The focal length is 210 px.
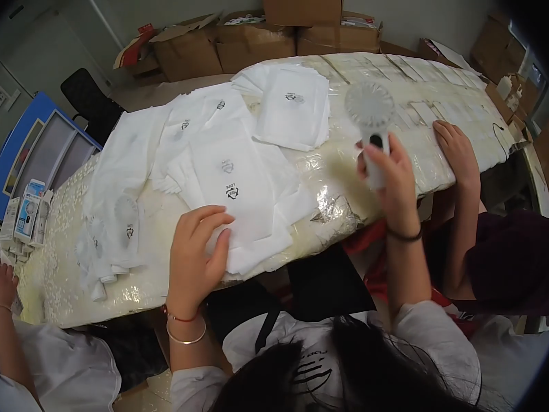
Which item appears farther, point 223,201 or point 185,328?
point 223,201

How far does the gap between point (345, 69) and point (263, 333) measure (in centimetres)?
64.8

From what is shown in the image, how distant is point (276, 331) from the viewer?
15.36 inches

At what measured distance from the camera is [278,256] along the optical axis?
0.298 metres

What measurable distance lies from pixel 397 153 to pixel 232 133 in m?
0.269

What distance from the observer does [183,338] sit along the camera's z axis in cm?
24.3

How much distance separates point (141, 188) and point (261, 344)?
0.394m

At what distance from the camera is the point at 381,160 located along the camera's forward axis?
228mm

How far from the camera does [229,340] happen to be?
39.5cm

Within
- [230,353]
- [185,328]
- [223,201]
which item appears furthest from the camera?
[230,353]

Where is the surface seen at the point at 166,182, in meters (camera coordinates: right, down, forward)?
(-0.194, -0.045, 0.347)

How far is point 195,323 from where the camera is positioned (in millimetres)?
250

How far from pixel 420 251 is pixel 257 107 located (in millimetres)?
383

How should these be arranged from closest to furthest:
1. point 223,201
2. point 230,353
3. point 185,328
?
1. point 185,328
2. point 223,201
3. point 230,353

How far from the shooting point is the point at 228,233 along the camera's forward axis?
0.267m

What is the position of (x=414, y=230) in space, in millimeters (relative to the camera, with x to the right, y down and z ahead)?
(196, 31, 246)

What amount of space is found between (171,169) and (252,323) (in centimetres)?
36.5

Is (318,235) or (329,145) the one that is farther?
(329,145)

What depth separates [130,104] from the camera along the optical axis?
6.100ft

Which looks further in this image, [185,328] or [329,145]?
[329,145]

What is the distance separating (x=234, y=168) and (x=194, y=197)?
0.259 feet

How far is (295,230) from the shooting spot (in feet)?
0.994

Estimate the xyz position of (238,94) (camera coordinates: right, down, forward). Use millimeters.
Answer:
(-71, -240, 402)
